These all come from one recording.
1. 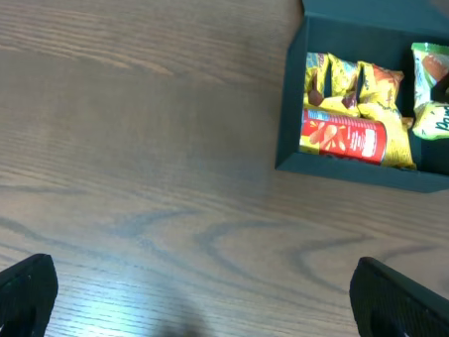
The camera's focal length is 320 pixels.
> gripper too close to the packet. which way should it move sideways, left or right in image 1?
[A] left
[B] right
[A] left
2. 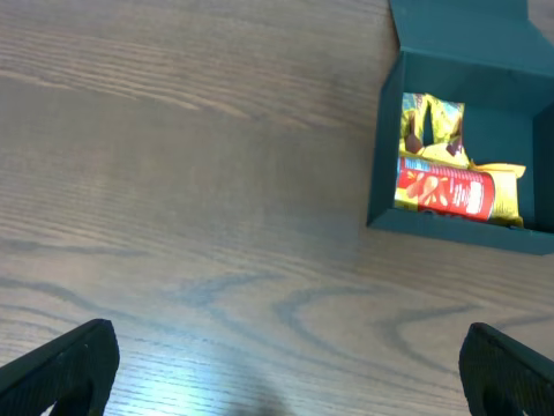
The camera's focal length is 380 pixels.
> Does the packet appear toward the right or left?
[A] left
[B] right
[B] right
